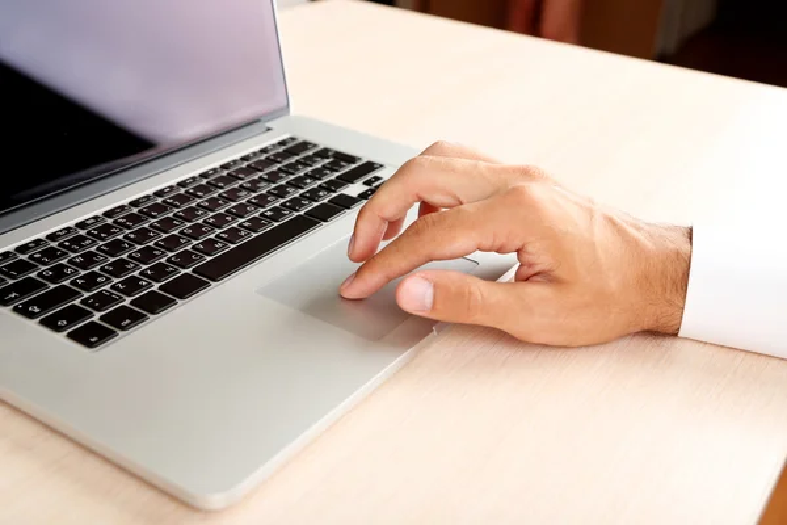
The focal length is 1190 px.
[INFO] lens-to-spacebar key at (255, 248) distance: 67 cm
